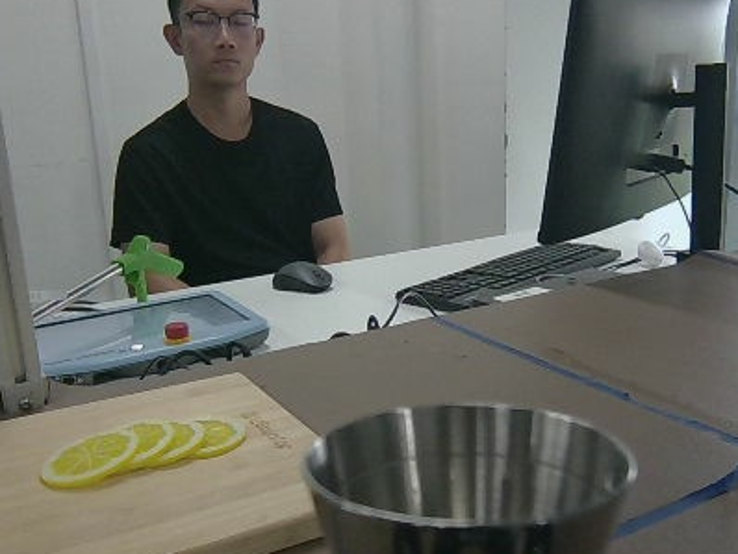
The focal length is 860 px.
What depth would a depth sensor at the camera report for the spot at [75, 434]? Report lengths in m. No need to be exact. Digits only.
0.57
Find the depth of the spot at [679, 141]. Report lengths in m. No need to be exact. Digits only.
1.22
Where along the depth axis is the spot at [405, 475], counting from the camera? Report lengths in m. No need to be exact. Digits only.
0.15
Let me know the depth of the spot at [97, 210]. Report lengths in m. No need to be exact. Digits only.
2.55
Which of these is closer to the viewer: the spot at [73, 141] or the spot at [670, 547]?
spot at [670, 547]
